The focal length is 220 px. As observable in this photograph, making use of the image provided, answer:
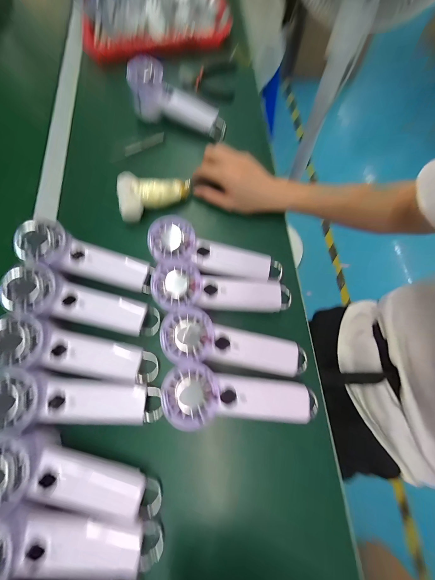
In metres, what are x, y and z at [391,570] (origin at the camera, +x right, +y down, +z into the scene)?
(0.482, 0.779, 0.602)

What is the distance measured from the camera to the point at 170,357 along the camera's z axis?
24.7cm

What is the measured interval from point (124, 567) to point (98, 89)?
0.771 m

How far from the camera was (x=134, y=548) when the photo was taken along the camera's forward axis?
0.233m

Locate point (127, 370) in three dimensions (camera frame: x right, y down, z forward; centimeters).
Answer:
(-11.8, 10.6, 28.4)

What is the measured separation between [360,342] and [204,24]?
30.02 inches

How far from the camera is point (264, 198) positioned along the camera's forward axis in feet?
1.145

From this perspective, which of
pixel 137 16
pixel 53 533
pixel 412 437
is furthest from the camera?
pixel 137 16

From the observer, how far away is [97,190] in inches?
25.92

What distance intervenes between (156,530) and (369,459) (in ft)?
1.058

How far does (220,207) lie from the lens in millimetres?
371

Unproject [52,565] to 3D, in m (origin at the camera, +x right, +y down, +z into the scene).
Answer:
(-0.166, 0.276, 0.217)

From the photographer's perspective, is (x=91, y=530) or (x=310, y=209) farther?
(x=310, y=209)

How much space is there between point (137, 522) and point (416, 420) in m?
0.385

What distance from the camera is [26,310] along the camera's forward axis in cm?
26.8

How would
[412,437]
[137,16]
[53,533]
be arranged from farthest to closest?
[137,16] → [412,437] → [53,533]

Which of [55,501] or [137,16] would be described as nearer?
[55,501]

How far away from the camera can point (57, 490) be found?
0.765 feet

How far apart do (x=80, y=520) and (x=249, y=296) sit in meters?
0.313

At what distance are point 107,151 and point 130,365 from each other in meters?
0.581

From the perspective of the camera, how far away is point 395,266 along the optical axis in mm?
1034

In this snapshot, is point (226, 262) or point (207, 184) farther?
point (207, 184)

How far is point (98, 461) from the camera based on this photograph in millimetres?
254
